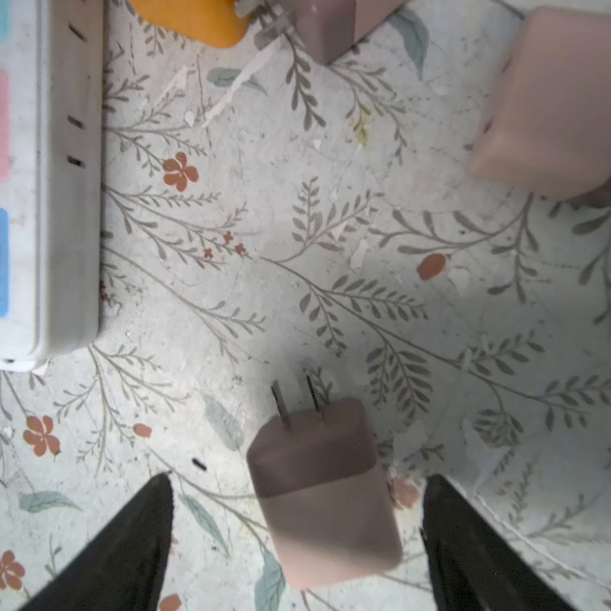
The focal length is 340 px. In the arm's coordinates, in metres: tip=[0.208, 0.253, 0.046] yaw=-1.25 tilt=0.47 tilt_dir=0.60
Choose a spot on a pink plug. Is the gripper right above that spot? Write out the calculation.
Pink plug: pixel (324, 497)
Going straight down, the gripper lands at: (308, 471)
Gap right in the picture: about 0.006 m
Gap up in the picture: about -0.007 m
Picture right, in the arm's axes = (cos(yaw), sin(yaw)) = (cos(-1.25), sin(-1.25)) = (0.315, -0.949)
Picture up, in the arm's axes = (-sin(yaw), cos(yaw)) = (0.949, 0.315)
Move = gap right * picture right + gap up * picture up = 0.006 * (0.315, -0.949) + (-0.007) * (0.949, 0.315) = (-0.005, -0.008) m
Target = tip + move = (0.208, 0.253) + (-0.005, -0.008) = (0.203, 0.245) m
Distance to move = sqrt((-0.005)^2 + (-0.008)^2) = 0.009 m
Lined up (within 0.02 m)? 0.009 < 0.02, so yes
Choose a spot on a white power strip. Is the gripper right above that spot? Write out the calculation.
White power strip: pixel (60, 212)
Going straight down, the gripper lands at: (308, 471)
Gap right in the picture: about -0.087 m
Gap up in the picture: about 0.078 m
Picture right, in the arm's axes = (cos(yaw), sin(yaw)) = (cos(-1.25), sin(-1.25)) = (0.315, -0.949)
Picture up, in the arm's axes = (-sin(yaw), cos(yaw)) = (0.949, 0.315)
Move = gap right * picture right + gap up * picture up = -0.087 * (0.315, -0.949) + 0.078 * (0.949, 0.315) = (0.047, 0.107) m
Target = tip + move = (0.208, 0.253) + (0.047, 0.107) = (0.255, 0.360) m
Distance to move = sqrt(0.047^2 + 0.107^2) = 0.117 m
Lined up (within 0.02 m)? 0.117 >= 0.02, so no
